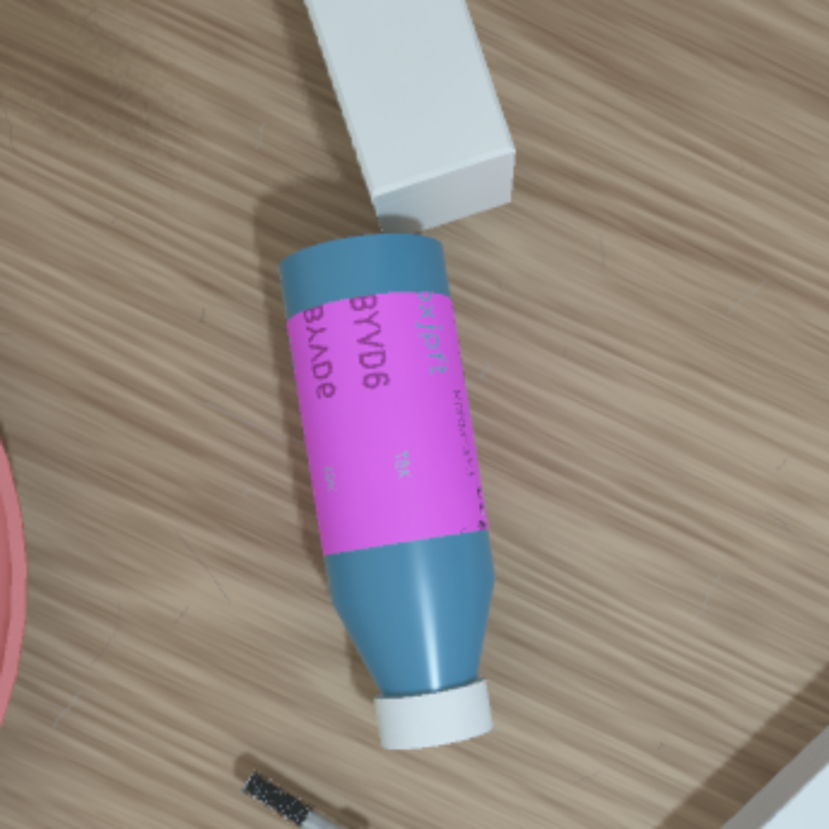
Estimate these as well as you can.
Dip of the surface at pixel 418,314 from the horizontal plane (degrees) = 37
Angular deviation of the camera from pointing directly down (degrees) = 7
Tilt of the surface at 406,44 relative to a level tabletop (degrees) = 0
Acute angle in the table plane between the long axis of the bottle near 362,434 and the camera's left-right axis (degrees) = 81
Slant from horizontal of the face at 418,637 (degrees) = 20
